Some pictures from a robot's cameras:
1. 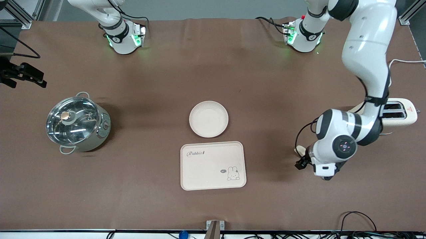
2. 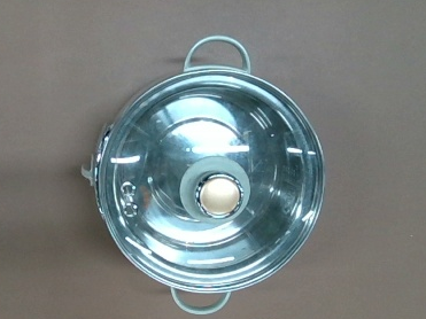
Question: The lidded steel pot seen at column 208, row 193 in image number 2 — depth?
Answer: 0.423 m or so.

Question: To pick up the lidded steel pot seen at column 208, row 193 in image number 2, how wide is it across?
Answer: 0.244 m

